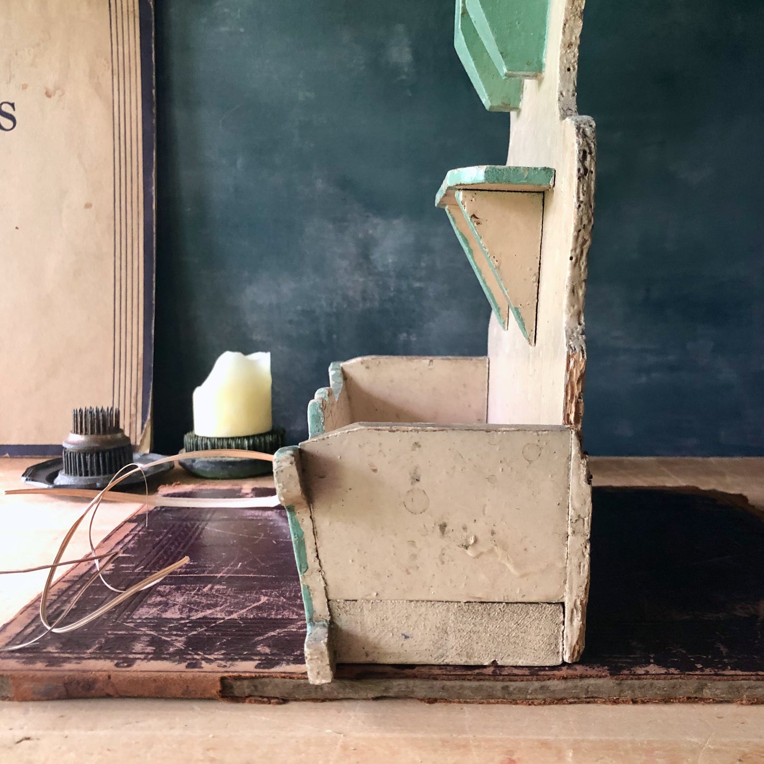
Input: Test: the triangular wooden bracket near x=501, y=233 width greater than 2 cm? Answer yes or no.
Output: yes
Input: Test: the white pillar candle width greater than 5 cm? Answer yes or no.
Output: yes
Input: Report the longest visible dimension of the wooden plank near x=440, y=511. No need to be exact.
Output: roughly 13 cm
Input: What's the physical length of the triangular wooden bracket near x=501, y=233? No need to be exact.
Output: roughly 11 cm
Input: The black metal base near x=94, y=482 — real length? No need to be exact.
Output: roughly 12 cm
